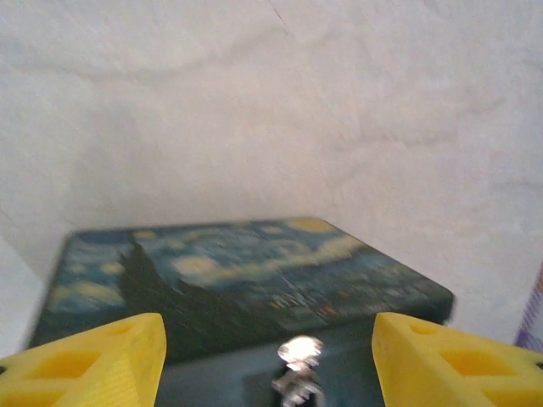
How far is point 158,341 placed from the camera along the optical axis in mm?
88

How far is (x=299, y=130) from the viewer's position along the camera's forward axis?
33.8cm

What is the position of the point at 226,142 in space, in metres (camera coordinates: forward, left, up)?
(0.312, 0.037, 0.058)

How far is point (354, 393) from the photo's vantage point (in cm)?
19.5

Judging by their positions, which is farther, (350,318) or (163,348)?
(350,318)

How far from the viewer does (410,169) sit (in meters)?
0.410

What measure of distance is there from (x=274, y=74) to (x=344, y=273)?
0.642 feet

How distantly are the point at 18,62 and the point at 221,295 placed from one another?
0.222 metres

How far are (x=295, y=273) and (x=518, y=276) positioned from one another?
0.538 m

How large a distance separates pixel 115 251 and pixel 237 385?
0.452 feet

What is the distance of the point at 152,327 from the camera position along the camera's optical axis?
3.28 inches

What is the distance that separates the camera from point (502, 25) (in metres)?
0.418

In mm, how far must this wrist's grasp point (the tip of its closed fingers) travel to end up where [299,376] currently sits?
93

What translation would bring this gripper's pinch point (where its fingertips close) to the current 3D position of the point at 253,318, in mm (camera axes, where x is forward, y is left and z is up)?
(83, 8, -25)

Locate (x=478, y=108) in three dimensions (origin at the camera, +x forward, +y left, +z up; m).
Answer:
(0.434, -0.278, 0.127)

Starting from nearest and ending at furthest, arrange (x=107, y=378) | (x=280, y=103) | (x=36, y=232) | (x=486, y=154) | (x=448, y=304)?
(x=107, y=378), (x=448, y=304), (x=36, y=232), (x=280, y=103), (x=486, y=154)

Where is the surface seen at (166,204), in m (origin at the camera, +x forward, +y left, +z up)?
(0.303, 0.091, 0.000)

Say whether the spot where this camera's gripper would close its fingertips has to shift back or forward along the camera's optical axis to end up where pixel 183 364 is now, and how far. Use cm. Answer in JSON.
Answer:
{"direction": "forward", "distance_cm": 5.0}

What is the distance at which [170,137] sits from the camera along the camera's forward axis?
29.1cm

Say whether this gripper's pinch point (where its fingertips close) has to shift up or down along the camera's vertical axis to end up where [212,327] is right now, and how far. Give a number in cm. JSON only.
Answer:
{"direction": "down", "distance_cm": 2.6}

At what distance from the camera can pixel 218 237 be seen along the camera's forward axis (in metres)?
0.284

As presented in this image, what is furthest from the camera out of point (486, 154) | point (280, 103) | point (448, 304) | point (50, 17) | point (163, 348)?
point (486, 154)

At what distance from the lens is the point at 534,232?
55.3cm

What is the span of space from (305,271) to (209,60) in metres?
0.197

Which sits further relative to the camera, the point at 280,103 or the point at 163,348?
the point at 280,103

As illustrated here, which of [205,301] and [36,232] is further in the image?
[36,232]

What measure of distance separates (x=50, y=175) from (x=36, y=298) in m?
0.106
